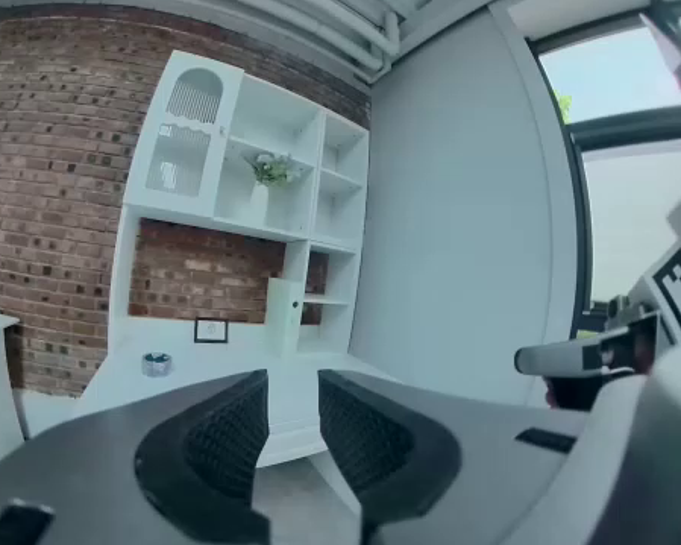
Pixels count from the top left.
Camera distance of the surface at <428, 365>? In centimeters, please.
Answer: 110.3 cm.
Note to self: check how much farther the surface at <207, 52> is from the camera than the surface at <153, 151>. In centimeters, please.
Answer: 29.2 cm.
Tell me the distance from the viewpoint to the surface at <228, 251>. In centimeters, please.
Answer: 103.5 cm.
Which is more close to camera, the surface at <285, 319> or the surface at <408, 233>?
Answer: The surface at <285, 319>.
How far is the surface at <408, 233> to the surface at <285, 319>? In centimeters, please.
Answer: 82.7 cm.
